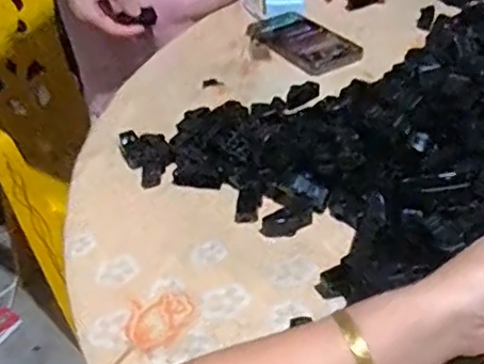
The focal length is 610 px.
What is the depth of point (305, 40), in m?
0.782
